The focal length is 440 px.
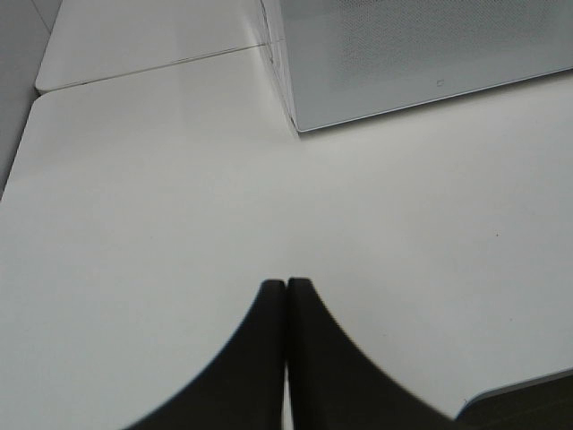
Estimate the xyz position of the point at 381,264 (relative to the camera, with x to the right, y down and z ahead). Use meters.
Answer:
(0.091, 0.065, 0.417)

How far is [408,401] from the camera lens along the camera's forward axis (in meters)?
0.066

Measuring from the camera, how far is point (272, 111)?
59.5 centimetres

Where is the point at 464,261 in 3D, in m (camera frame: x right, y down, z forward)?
(0.164, 0.060, 0.407)

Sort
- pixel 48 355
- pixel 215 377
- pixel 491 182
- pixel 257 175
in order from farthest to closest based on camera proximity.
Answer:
pixel 257 175 > pixel 491 182 > pixel 48 355 > pixel 215 377

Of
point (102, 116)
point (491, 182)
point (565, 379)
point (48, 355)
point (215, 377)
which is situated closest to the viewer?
point (215, 377)

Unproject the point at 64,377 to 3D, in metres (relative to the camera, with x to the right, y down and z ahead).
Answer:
(-0.190, 0.157, 0.385)

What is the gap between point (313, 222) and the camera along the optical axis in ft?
1.511

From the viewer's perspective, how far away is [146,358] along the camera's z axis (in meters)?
0.386

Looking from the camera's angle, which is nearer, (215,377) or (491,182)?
(215,377)

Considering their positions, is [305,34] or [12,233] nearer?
[305,34]

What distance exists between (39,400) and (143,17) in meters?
0.687

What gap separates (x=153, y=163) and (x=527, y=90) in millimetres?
474

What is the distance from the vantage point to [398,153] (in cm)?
51.1

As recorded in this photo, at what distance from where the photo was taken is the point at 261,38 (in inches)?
27.61

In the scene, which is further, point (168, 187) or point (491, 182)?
point (168, 187)

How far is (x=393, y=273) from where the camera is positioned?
0.409m

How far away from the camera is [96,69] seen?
0.729 metres

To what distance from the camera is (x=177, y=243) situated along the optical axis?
467mm

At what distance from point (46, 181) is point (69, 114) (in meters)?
0.139

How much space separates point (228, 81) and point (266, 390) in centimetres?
62.8

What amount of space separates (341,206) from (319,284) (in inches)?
3.80

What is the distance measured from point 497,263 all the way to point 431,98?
22.9cm
